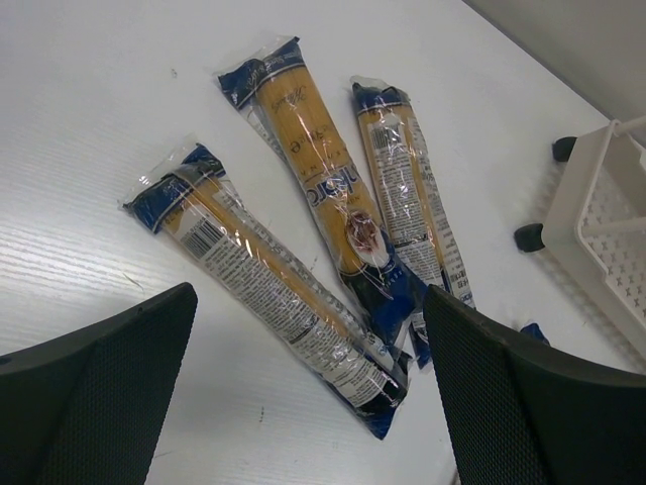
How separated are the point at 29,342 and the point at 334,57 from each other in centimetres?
35.4

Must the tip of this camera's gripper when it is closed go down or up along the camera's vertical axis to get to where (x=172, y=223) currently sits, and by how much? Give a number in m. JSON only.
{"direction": "up", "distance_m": 0.032}

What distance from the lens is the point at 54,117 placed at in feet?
0.899

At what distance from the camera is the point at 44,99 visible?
273mm

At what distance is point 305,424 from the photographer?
0.335 meters

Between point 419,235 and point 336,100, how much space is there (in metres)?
0.157

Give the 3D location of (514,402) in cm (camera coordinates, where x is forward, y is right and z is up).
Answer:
(7.6, 3.7, -3.0)

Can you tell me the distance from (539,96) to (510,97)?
7.0 cm

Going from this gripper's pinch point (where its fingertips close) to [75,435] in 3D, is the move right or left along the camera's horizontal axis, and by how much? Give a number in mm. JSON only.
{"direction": "left", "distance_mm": 44}

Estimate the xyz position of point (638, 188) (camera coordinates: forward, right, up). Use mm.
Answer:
(558, 449, 82)

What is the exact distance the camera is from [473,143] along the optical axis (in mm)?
484

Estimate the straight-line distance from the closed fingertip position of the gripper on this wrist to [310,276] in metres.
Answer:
0.174

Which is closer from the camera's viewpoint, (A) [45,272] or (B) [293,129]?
(A) [45,272]

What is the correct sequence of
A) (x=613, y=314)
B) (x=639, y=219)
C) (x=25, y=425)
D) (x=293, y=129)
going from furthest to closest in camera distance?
(x=613, y=314) > (x=639, y=219) > (x=293, y=129) > (x=25, y=425)

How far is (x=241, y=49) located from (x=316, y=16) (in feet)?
0.317

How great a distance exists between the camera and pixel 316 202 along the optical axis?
339mm

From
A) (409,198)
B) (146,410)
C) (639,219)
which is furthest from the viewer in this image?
(639,219)

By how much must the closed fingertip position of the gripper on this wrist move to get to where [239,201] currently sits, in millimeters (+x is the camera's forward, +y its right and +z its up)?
(151, -57, 50)

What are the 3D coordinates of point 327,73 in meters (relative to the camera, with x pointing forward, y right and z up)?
(0.392, 0.004, 0.171)

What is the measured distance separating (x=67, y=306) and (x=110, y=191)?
0.279 ft

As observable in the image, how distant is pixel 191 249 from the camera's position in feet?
0.936

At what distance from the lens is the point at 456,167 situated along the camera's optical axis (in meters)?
0.464

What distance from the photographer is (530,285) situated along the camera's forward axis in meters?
0.503

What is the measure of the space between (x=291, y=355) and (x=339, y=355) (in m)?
0.046

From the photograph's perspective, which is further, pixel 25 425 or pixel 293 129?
pixel 293 129

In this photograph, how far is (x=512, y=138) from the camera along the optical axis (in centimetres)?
52.3

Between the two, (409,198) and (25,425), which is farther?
(409,198)
